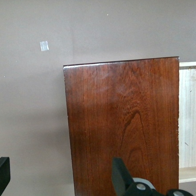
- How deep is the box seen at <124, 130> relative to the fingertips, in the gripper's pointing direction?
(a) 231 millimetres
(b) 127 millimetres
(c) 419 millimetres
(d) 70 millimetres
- a
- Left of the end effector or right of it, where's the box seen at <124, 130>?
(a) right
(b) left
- a
